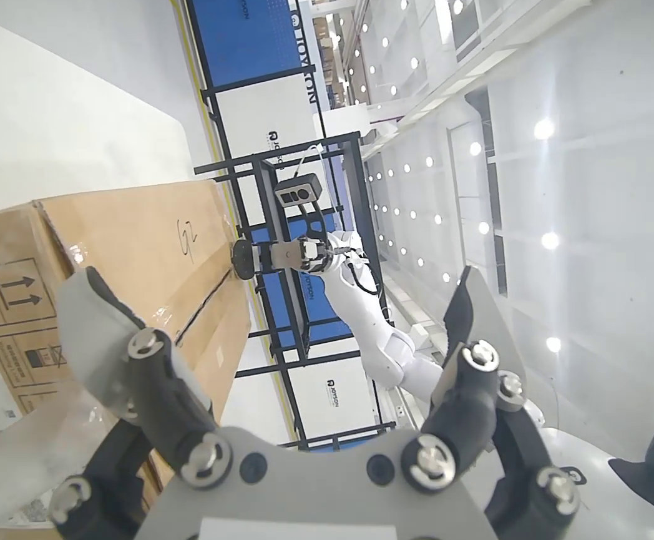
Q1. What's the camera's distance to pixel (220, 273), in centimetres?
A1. It's 37.4 centimetres away.

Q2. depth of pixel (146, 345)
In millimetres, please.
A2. It's about 80 millimetres away.

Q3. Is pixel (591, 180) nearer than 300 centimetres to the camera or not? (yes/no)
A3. No

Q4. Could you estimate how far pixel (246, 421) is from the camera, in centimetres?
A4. The depth is 238.3 centimetres.

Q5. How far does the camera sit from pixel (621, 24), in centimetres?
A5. I'd estimate 362.8 centimetres.

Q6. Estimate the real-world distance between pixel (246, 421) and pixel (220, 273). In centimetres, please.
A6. I'd say 239.4 centimetres.

